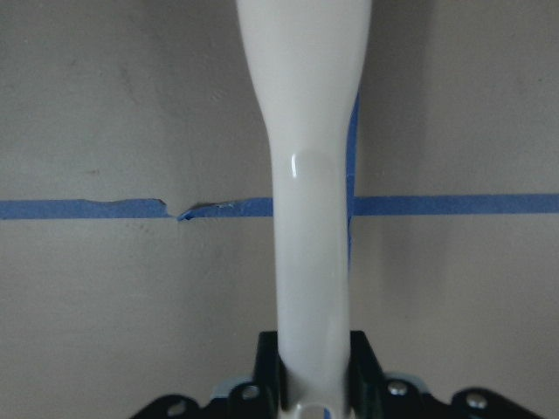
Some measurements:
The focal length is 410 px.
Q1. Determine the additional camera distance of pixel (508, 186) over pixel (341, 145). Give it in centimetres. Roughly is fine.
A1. 7 cm

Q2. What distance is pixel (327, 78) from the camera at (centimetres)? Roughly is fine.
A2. 11 cm

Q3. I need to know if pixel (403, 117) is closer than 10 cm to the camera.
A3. nope

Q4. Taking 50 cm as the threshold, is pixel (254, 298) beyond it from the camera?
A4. nope

